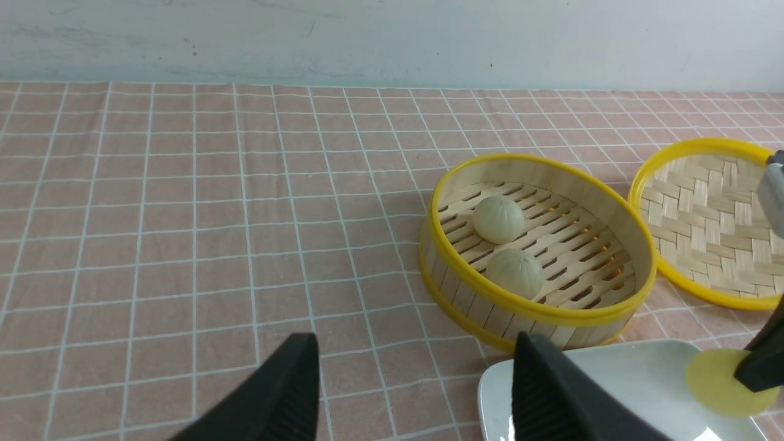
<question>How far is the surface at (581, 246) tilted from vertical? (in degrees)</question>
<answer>90 deg</answer>
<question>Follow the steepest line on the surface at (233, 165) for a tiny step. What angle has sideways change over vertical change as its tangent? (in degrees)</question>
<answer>90 deg</answer>
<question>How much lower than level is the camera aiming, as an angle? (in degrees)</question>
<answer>43 deg</answer>
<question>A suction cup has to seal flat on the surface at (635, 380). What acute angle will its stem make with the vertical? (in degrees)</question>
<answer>7 deg</answer>
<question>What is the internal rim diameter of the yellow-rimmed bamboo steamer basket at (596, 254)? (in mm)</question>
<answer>217mm</answer>
